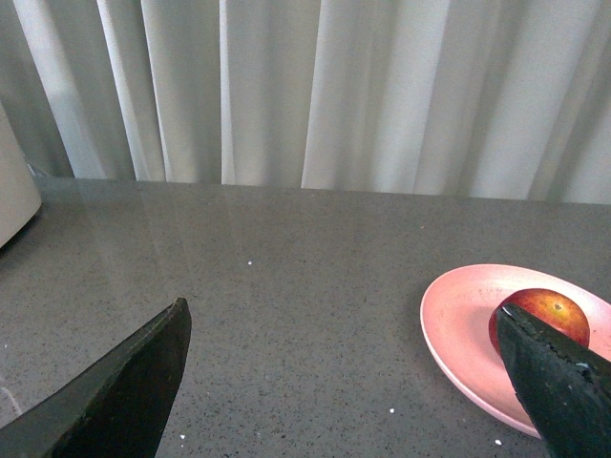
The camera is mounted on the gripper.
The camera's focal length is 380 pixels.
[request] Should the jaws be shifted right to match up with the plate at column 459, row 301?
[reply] Yep
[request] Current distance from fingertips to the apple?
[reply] 32.4 cm from the fingertips.
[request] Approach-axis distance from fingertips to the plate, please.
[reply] Something like 27.4 cm.
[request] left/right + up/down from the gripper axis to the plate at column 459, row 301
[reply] The gripper should go 17.6 cm to the right and 22.5 cm down.
